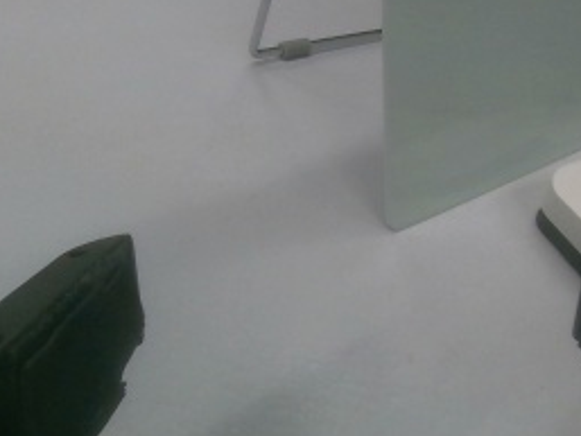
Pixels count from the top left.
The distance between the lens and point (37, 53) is 10.8in.
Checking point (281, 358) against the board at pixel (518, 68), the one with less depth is point (281, 358).
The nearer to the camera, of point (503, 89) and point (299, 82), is point (503, 89).
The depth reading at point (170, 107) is 9.8in.
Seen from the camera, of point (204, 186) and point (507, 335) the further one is point (204, 186).
